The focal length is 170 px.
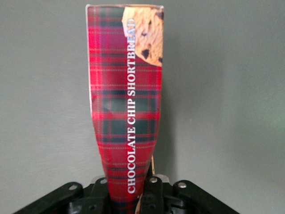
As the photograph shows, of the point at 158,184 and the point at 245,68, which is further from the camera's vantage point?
the point at 245,68

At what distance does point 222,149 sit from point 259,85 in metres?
0.093

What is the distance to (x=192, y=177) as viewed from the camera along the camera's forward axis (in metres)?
0.226

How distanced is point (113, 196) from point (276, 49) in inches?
9.68

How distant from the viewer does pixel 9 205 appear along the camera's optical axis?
0.207m

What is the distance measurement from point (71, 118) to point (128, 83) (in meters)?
0.140

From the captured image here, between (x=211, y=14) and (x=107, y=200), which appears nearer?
(x=107, y=200)

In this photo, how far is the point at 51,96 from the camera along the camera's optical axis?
0.193 meters

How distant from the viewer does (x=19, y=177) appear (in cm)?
20.4

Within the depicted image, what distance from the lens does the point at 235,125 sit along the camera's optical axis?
0.222 meters

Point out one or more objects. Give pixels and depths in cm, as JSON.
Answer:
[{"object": "red cookie box", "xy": [127, 102], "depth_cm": 8.7}]

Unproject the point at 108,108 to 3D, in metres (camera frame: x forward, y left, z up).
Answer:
(0.086, 0.018, 0.001)

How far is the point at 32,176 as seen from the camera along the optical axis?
0.205 m

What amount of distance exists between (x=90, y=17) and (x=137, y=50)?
2.6 cm

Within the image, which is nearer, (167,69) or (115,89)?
(115,89)

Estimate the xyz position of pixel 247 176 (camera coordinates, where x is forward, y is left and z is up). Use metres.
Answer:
(0.235, -0.142, -0.092)

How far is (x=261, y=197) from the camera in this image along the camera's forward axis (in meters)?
0.243

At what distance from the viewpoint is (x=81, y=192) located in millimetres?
110
